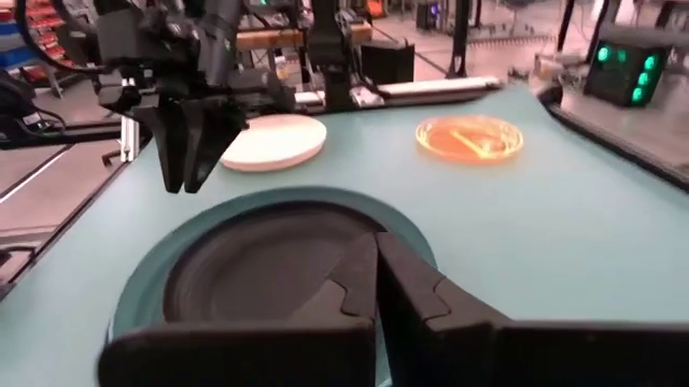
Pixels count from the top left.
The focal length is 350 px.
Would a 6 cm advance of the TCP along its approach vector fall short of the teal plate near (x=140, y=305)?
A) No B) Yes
B
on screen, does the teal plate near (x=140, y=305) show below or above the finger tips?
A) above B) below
B
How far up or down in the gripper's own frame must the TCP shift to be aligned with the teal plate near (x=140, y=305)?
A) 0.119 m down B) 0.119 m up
A
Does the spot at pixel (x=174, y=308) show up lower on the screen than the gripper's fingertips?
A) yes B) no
A
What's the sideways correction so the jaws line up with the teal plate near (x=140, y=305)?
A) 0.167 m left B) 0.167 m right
A
